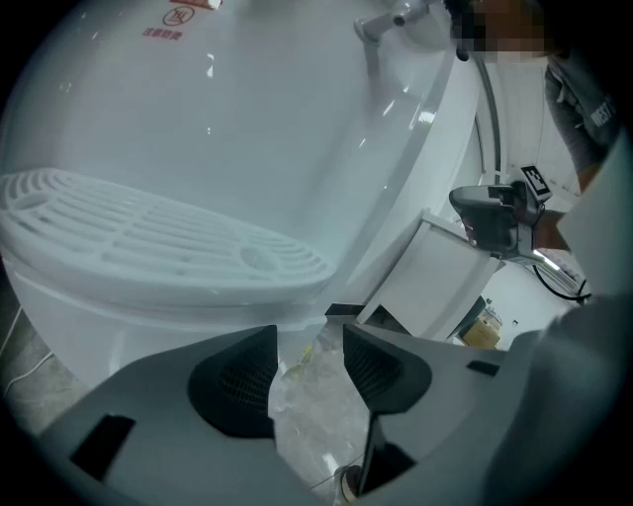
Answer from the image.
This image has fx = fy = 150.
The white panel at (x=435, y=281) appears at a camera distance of 62.2cm.
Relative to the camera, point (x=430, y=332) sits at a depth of 57.0cm.
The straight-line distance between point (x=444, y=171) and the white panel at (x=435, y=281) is 63.3cm.
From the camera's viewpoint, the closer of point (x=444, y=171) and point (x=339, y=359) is point (x=339, y=359).
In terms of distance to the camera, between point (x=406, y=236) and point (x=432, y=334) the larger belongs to point (x=406, y=236).
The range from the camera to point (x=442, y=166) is 61.8cm.
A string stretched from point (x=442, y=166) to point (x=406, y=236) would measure 46.4cm.
